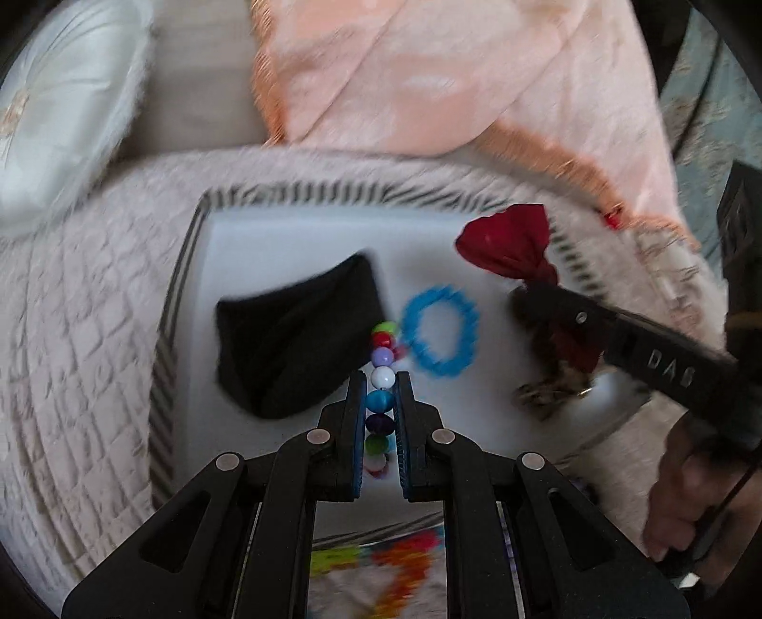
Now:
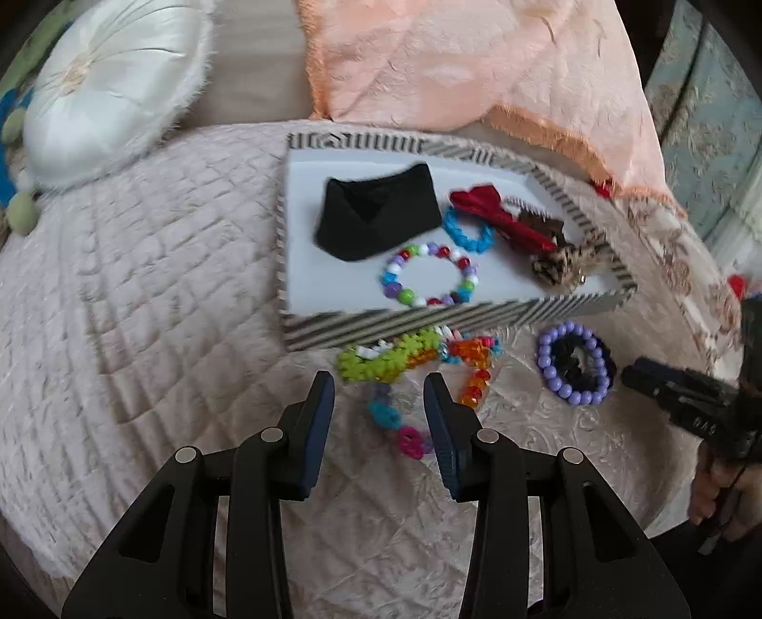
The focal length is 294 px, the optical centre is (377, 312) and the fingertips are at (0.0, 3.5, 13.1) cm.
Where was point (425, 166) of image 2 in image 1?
[366, 260]
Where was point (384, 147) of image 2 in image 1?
[332, 201]
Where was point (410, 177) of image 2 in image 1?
[338, 289]
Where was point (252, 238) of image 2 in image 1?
[151, 363]
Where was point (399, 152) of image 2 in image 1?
[353, 205]
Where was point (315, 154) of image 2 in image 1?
[241, 216]
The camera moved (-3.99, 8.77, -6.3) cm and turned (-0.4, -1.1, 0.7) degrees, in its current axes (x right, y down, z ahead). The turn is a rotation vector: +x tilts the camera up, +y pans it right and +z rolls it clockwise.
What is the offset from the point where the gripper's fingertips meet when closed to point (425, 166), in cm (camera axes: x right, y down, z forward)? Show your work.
In image 1: (366, 260)
Lens distortion: too large to triangulate
Estimated depth ≈ 21.0 cm
Right of the camera ≈ 3.8 cm
Down from the camera ≈ -11.5 cm
From the fingertips = (right, down, depth) − fingertips = (3.8, -11.5, 21.0) − (0.0, 3.5, 13.1) = (3.8, -15.0, 7.9) cm
Is that point where the fingertips would close? no
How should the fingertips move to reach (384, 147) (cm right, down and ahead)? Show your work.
In image 1: (332, 201)
Lens distortion: too large to triangulate
Estimated depth ≈ 28.4 cm
Right of the camera ≈ 0.8 cm
Down from the camera ≈ -17.9 cm
From the fingertips = (right, down, depth) − fingertips = (0.8, -17.9, 28.4) − (0.0, 3.5, 13.1) = (0.8, -21.4, 15.3) cm
Is that point where the fingertips would close? no
